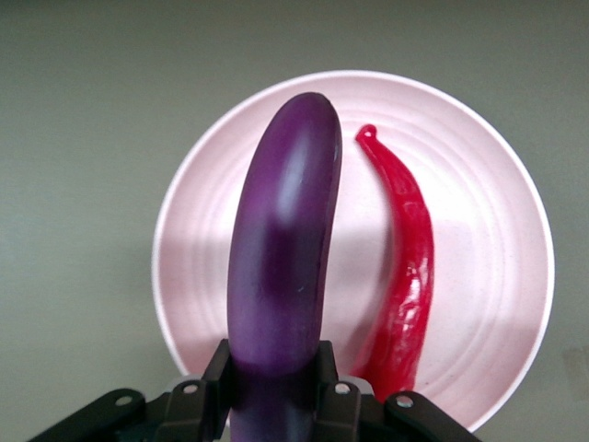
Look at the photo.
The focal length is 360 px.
pixel x=442, y=328 distance to camera (m): 0.192
foreground pick, pixel x=239, y=328 vs pixel x=533, y=411: pixel x=239, y=328
pixel x=87, y=157 depth (m): 0.213
depth of pixel x=512, y=203 (m): 0.177
real distance pixel x=512, y=203 to pixel x=87, y=157 (m): 0.238
pixel x=557, y=162 z-depth (m): 0.195
depth reading for pixel x=492, y=177 (m): 0.179
